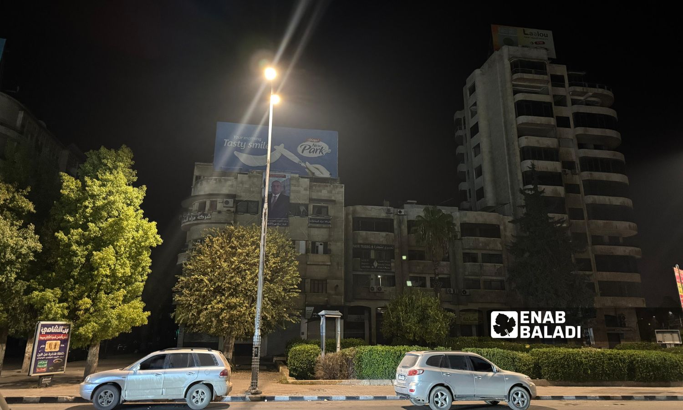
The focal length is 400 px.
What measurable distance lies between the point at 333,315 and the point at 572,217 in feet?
157

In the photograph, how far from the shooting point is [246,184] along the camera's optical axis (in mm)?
50500

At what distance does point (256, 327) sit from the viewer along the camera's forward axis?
16.1m

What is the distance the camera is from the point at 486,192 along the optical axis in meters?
62.8

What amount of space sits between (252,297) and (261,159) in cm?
2786

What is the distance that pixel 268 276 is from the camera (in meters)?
29.2

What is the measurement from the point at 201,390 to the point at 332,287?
115 ft

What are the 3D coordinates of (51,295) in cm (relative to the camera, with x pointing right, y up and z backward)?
(-1321, -414, -1842)

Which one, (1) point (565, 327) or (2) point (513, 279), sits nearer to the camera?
(1) point (565, 327)

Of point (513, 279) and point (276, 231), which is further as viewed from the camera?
point (513, 279)

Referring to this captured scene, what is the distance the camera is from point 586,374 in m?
19.5

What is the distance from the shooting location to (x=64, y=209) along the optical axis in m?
20.1

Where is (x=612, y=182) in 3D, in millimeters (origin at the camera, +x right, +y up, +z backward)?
(39283, 3271, -58656)

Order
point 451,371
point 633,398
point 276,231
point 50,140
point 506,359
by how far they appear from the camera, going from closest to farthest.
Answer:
point 451,371 < point 633,398 < point 506,359 < point 276,231 < point 50,140

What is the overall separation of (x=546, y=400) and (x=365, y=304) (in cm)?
3446

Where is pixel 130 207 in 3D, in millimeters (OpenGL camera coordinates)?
(-10925, -130, -20969)

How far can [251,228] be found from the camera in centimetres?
3403

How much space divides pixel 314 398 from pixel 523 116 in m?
56.2

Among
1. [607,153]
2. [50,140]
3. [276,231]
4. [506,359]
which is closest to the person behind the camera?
[506,359]

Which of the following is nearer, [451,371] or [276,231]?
[451,371]

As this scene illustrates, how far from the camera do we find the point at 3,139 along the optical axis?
36625mm

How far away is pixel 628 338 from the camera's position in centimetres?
5256

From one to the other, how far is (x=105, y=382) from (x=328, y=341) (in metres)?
15.4
